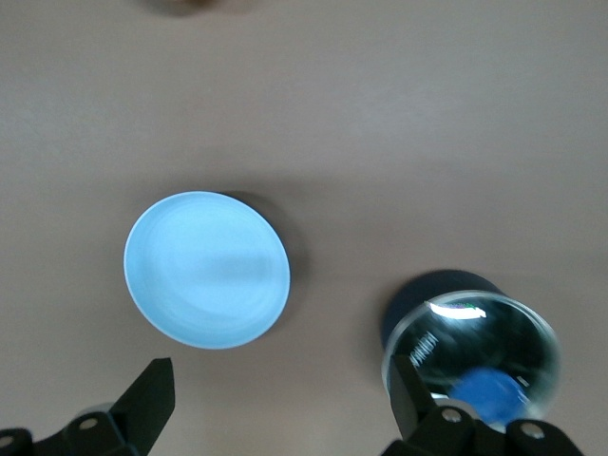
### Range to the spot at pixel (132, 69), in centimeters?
I'd estimate 40.4 cm.

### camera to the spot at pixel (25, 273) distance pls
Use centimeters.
The camera is 47.4 cm from the spot at pixel (25, 273).

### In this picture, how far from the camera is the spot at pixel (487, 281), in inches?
16.3 in.

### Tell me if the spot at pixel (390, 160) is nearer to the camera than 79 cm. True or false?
True

